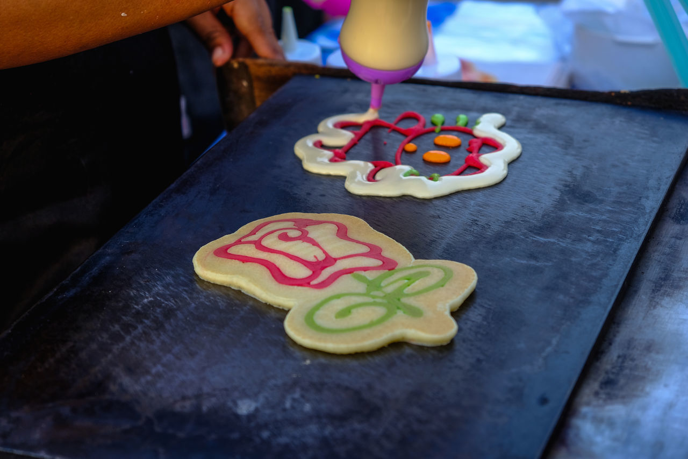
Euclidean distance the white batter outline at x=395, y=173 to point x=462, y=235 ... 0.091 m.
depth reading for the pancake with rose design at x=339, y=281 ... 0.587 m.
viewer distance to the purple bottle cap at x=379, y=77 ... 0.656 m.
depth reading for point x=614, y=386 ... 0.523 m.
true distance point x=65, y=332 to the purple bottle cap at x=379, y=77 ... 0.271 m.
